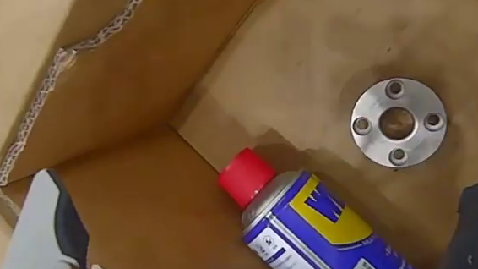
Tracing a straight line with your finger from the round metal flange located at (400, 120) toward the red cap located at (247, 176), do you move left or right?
left
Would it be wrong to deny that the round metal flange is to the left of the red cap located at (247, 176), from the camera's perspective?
no
